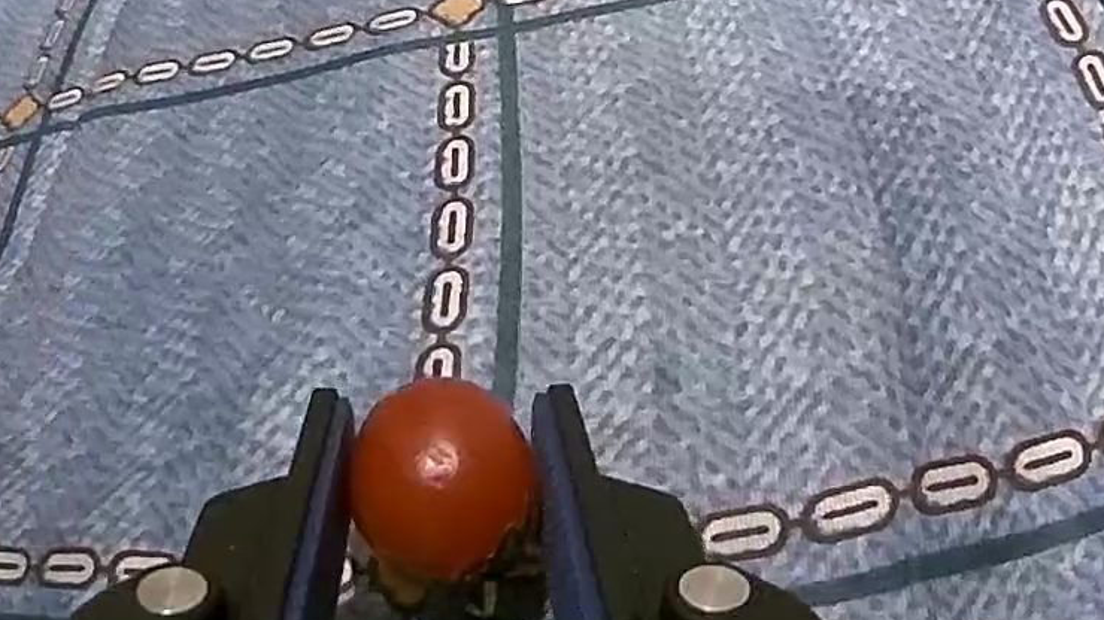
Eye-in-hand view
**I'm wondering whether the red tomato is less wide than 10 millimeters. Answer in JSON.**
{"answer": false}

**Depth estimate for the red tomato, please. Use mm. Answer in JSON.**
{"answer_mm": 104}

